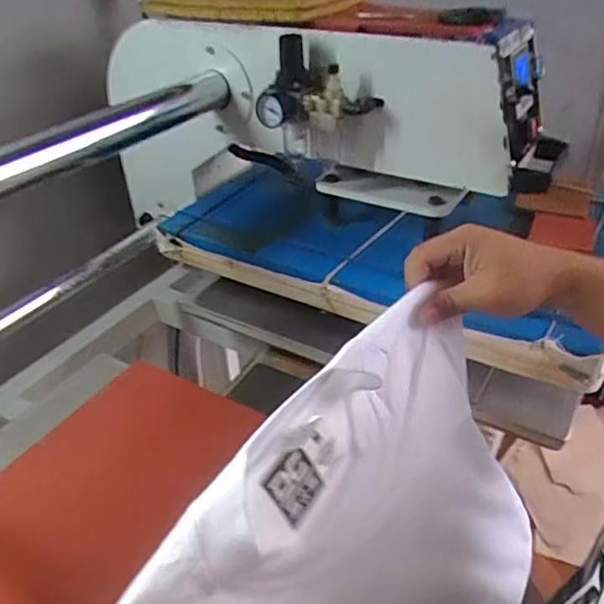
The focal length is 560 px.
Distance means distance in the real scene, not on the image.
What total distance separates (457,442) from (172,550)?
11.33 inches

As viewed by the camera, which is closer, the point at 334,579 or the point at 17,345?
the point at 334,579

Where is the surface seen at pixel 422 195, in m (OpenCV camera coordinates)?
(0.152, -0.134, 0.699)

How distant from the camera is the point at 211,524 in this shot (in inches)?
9.80

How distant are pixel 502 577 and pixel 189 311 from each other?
609mm

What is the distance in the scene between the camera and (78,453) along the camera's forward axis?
2.004 ft

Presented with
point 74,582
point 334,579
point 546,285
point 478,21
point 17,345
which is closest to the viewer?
point 334,579

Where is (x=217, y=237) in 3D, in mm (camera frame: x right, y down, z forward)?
(-118, -90, 777)

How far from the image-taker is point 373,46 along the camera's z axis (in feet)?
2.057

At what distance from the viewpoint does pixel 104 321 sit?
3.328ft

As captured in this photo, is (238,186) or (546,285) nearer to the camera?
(546,285)

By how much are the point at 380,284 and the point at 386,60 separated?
259 millimetres

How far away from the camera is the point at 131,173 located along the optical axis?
858 millimetres

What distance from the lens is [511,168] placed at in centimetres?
63.0

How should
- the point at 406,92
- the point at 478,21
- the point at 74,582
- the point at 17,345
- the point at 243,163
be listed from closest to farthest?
the point at 74,582 → the point at 478,21 → the point at 406,92 → the point at 17,345 → the point at 243,163

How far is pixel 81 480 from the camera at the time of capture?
1.946 ft

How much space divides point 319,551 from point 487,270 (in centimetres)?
24.5

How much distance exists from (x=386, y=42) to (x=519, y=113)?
0.562 ft

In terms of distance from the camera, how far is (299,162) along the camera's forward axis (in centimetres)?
74.1

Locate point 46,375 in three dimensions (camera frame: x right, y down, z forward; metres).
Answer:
(-0.439, 0.126, 0.958)

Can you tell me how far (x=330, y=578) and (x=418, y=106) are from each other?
54.1 centimetres

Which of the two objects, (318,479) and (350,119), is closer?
(318,479)

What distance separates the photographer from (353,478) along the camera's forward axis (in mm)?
359
